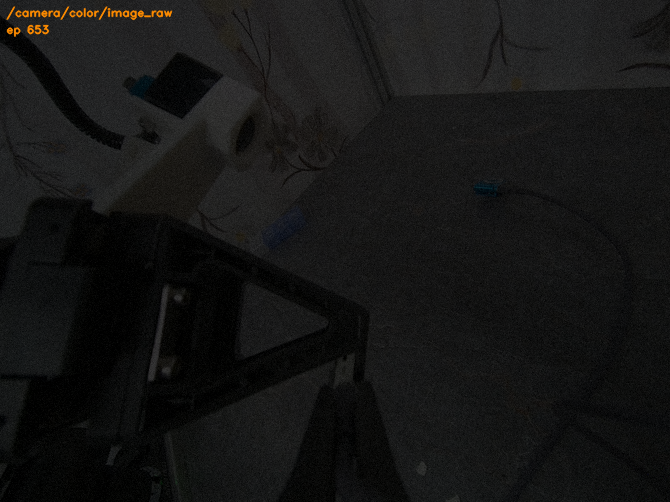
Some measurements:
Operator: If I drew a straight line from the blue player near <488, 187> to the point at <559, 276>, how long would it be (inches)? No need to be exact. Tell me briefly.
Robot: Roughly 5 inches.
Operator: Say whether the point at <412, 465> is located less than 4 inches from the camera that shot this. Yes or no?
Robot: no
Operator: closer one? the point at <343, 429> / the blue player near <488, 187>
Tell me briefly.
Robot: That would be the point at <343, 429>.
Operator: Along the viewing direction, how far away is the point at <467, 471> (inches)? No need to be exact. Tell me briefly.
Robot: Maybe 9 inches.
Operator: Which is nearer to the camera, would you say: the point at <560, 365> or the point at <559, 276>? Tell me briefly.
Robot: That's the point at <560, 365>.
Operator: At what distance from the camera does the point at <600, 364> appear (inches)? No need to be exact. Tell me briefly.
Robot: Its depth is about 8 inches.
